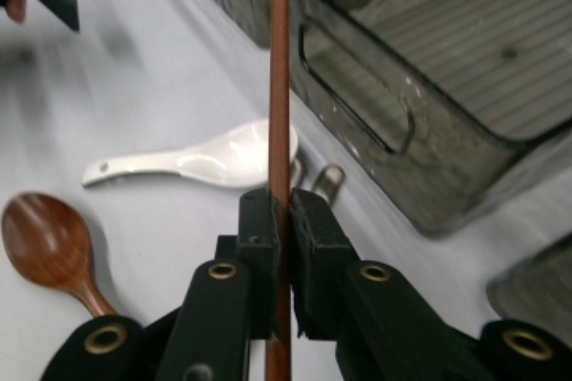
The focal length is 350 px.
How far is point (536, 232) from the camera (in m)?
0.161
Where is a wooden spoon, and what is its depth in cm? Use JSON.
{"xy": [45, 229], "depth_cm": 18.4}
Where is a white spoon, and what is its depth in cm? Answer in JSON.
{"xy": [224, 162], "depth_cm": 19.6}
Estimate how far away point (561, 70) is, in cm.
20.6
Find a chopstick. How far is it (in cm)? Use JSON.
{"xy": [278, 345], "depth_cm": 8.1}
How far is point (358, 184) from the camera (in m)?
0.187
